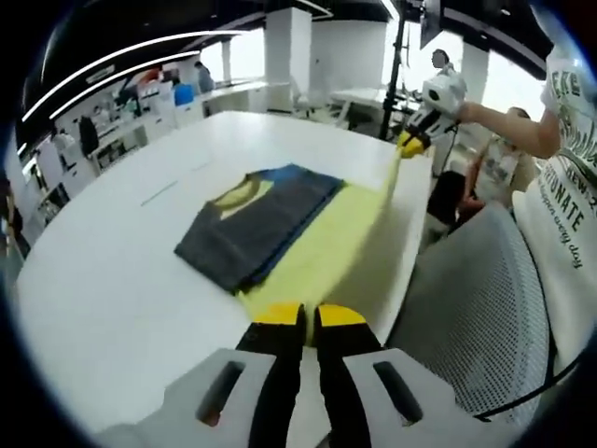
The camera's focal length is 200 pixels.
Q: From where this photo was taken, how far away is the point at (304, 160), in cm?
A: About 51.9 cm.
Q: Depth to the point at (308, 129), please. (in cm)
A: About 71.9 cm.
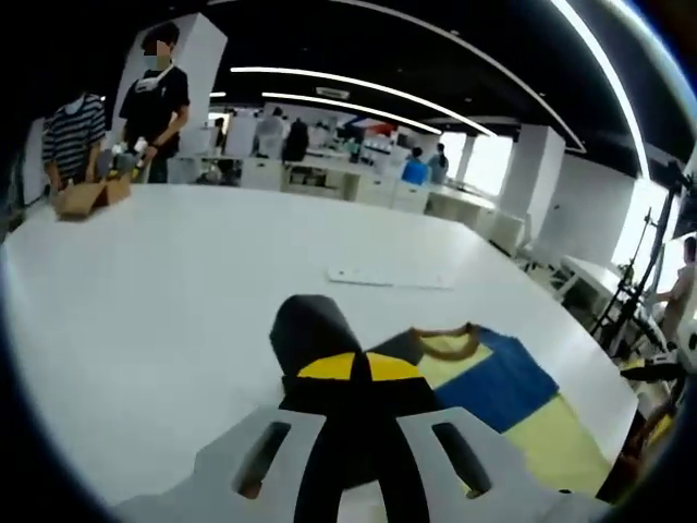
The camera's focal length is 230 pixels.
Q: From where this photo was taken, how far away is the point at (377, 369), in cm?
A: About 9.8 cm.
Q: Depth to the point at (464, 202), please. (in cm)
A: About 250.6 cm.
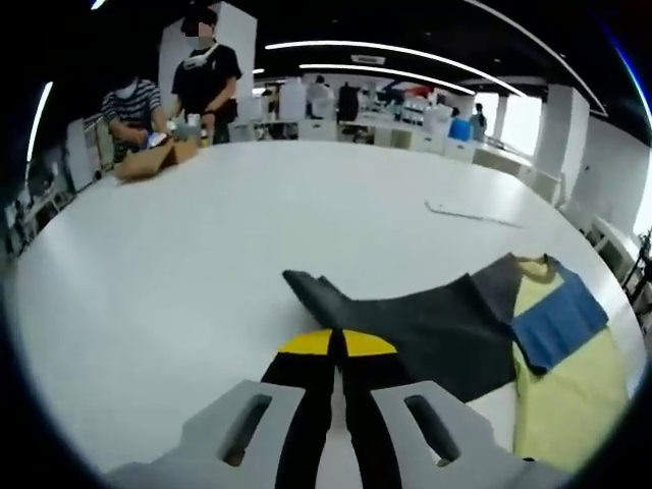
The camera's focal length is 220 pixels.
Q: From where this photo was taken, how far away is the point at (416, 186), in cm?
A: About 49.9 cm.
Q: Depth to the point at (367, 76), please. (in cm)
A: About 460.3 cm.
